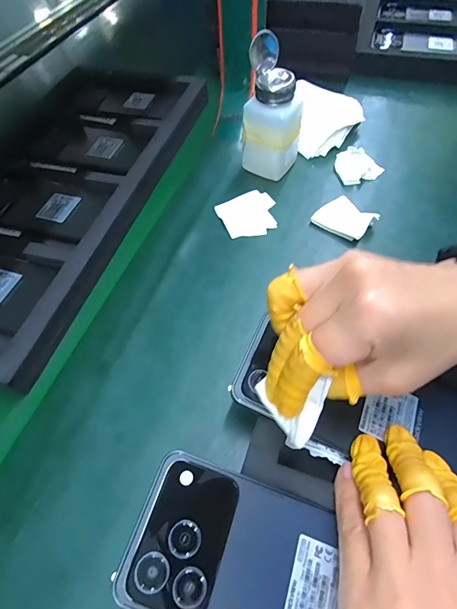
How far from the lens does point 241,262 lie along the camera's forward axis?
14.26 inches

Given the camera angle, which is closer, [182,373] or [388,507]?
[388,507]

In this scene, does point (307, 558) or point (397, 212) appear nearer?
point (307, 558)

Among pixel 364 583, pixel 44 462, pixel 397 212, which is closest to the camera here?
pixel 364 583

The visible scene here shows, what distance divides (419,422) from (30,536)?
0.272 metres

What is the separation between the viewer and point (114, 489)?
0.835 ft

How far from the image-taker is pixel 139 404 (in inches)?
11.34

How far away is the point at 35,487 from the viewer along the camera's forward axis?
259mm

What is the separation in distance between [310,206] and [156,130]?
0.218 metres

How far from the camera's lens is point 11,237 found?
38.6 centimetres

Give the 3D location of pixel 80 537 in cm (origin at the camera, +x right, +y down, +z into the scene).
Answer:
(-9.8, 15.4, 24.1)

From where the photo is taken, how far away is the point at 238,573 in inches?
7.58

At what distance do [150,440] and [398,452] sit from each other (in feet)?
0.554

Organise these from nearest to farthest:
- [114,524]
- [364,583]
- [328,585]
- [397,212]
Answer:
[364,583]
[328,585]
[114,524]
[397,212]

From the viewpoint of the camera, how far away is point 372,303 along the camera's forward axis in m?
0.170

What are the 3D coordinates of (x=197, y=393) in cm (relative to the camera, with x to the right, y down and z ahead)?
(-2.5, 7.2, 29.2)

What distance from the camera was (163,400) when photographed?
0.953 ft

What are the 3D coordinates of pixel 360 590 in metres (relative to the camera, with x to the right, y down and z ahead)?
(0.064, 0.137, 0.175)

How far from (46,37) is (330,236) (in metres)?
0.678

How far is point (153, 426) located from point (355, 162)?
0.362 meters

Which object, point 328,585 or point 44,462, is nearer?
point 328,585

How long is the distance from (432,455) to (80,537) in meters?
0.235

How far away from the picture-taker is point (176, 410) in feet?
0.936
